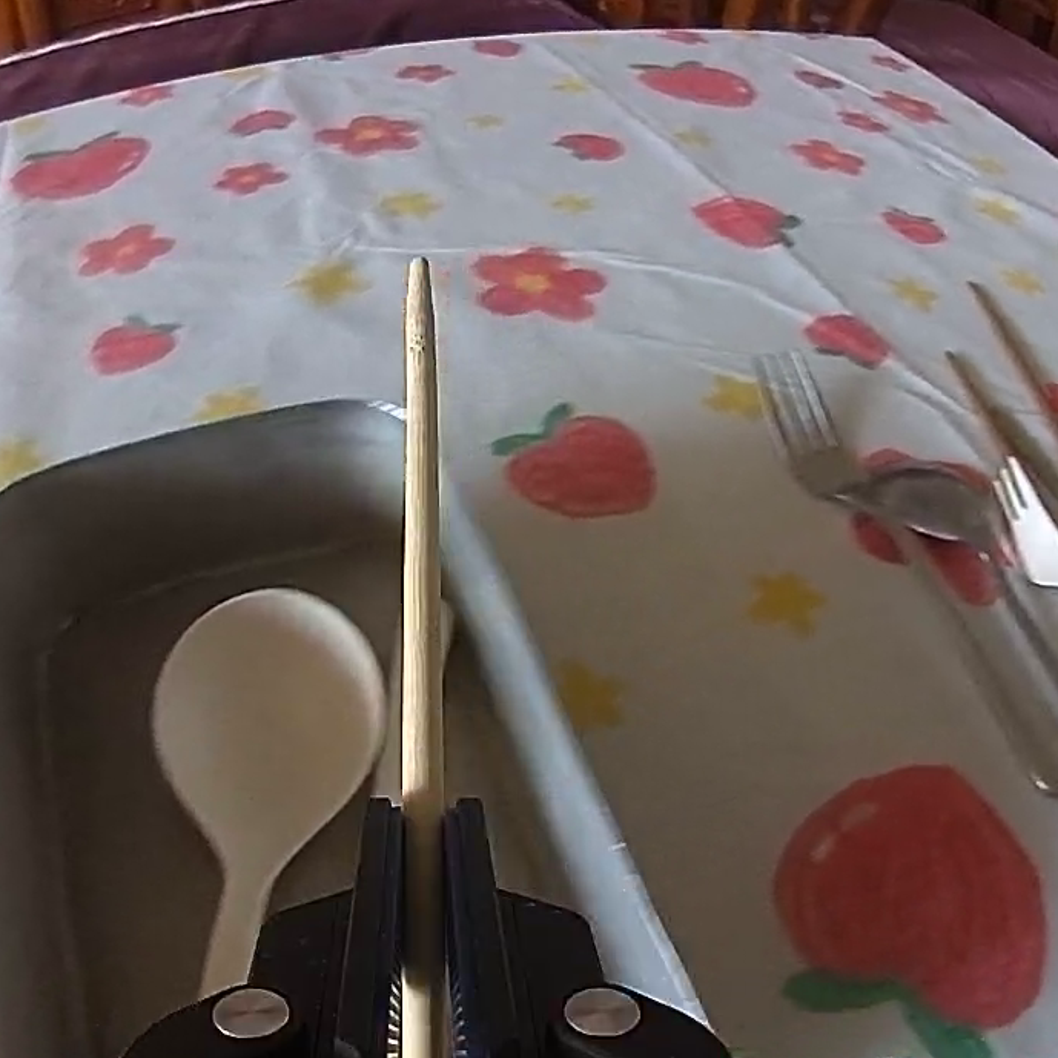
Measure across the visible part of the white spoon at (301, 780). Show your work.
True size ≈ 4.6 cm
Edges: (181, 802), (372, 768)
Size in the image = sqrt((372 - 181)^2 + (802 - 768)^2) = 194 px
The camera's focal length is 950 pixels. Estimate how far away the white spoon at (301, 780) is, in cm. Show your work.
Distance from the camera = focal length * true size / size in the image = 950 * 4.6 / 194 = 22.5 cm
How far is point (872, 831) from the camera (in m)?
0.22
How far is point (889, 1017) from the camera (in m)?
0.19
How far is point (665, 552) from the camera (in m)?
0.28
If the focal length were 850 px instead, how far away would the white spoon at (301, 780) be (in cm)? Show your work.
Distance from the camera = focal length * true size / size in the image = 850 * 4.6 / 194 = 20.2 cm
